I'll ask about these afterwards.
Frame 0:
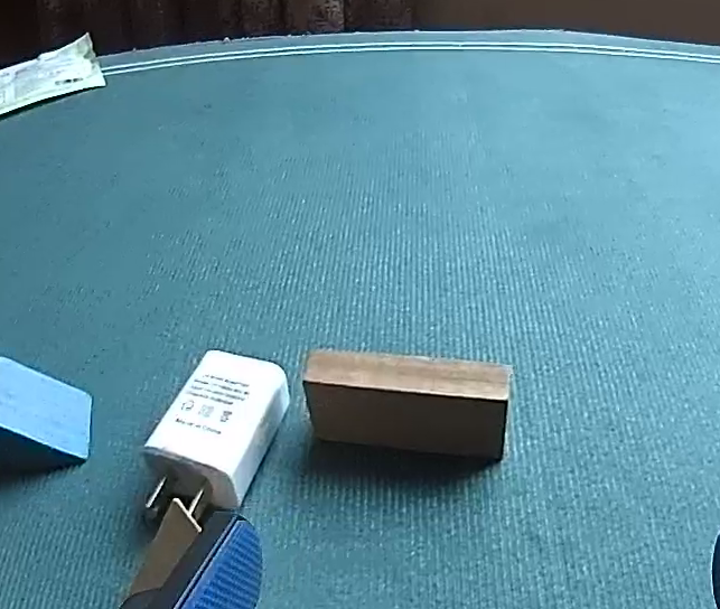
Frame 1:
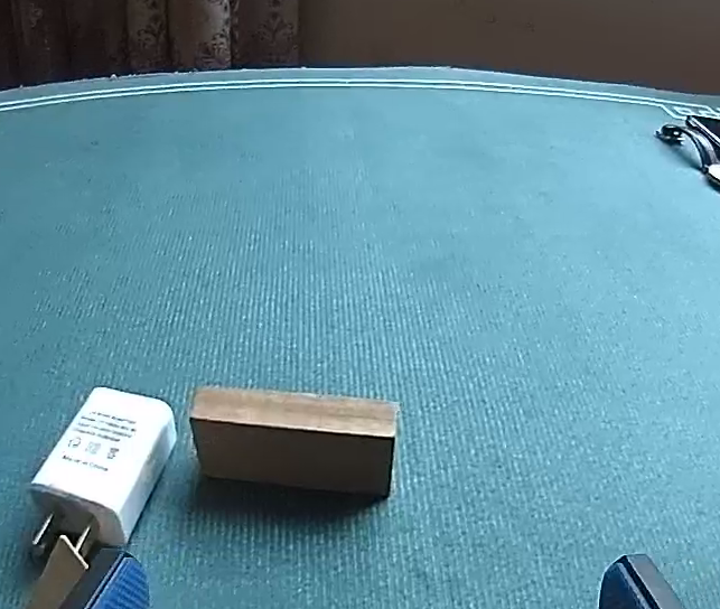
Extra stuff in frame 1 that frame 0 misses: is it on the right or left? right
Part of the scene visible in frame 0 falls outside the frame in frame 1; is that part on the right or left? left
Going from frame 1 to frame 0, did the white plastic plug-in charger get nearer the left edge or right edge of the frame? right edge
